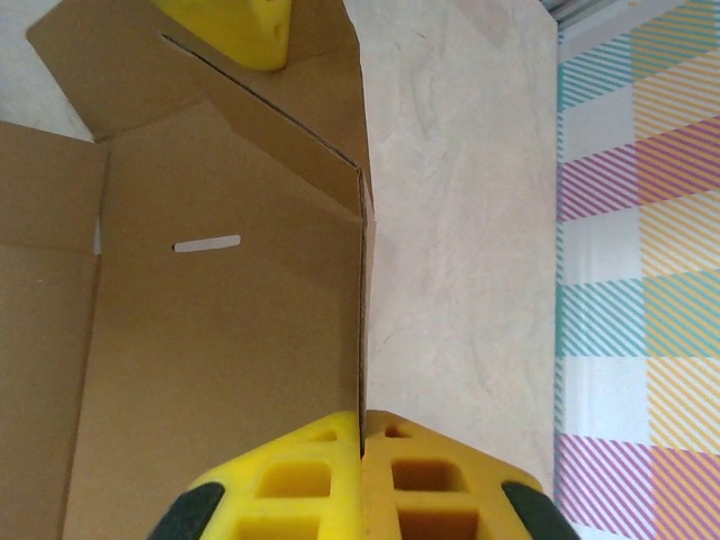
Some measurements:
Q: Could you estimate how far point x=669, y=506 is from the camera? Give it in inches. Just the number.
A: 16.0
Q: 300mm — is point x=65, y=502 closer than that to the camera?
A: Yep.
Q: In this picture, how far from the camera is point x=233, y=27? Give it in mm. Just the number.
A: 123
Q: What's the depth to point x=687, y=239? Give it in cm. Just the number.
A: 46.0
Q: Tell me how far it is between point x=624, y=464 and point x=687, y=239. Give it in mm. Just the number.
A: 242
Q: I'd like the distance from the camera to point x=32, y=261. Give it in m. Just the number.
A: 0.196
